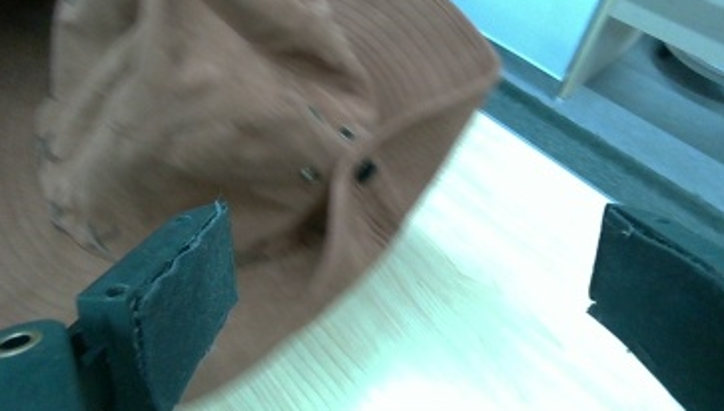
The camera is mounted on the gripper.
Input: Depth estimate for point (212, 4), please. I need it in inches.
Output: 8.0
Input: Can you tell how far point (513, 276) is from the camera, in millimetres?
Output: 443
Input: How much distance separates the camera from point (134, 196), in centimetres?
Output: 19.1
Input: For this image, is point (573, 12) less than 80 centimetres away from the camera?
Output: Nope
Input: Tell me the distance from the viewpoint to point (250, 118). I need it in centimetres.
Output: 17.5
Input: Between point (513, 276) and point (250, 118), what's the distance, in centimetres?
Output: 35.2
